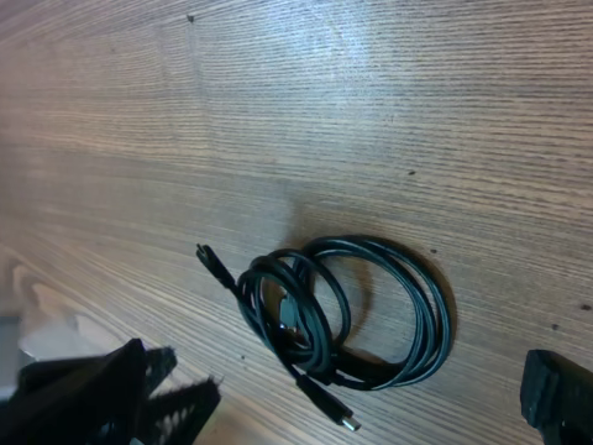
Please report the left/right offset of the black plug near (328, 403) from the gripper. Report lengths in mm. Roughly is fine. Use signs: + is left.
9
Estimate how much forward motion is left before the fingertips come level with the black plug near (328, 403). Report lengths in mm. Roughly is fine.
127
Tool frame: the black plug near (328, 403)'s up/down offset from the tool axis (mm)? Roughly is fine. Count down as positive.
158
